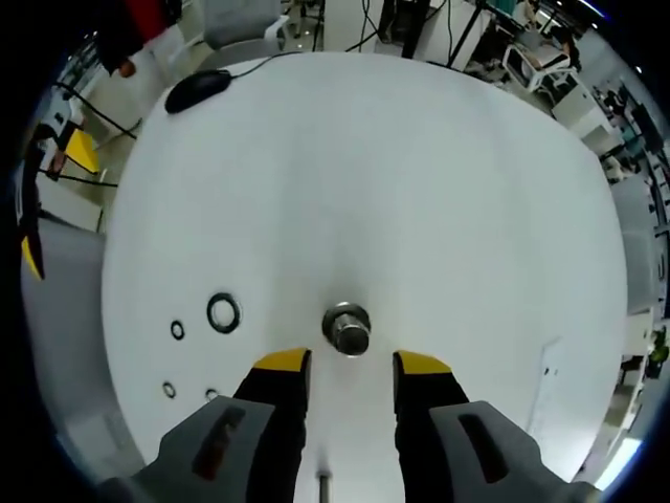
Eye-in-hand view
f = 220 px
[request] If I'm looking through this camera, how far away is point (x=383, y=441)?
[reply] Approximately 15.2 centimeters.
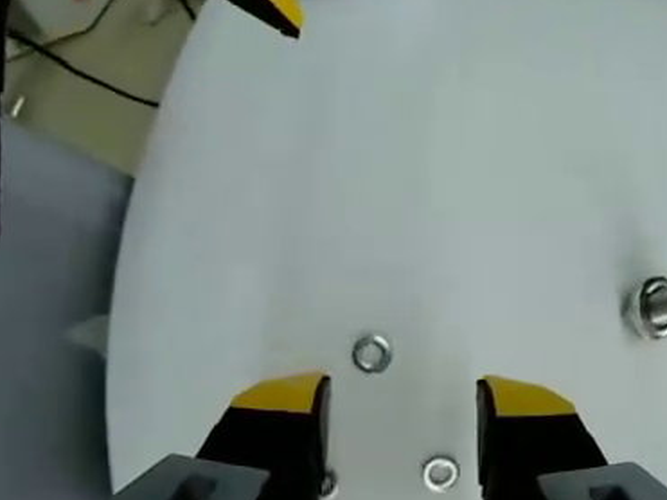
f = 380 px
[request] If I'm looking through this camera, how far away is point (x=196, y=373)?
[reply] Approximately 19.7 centimeters.
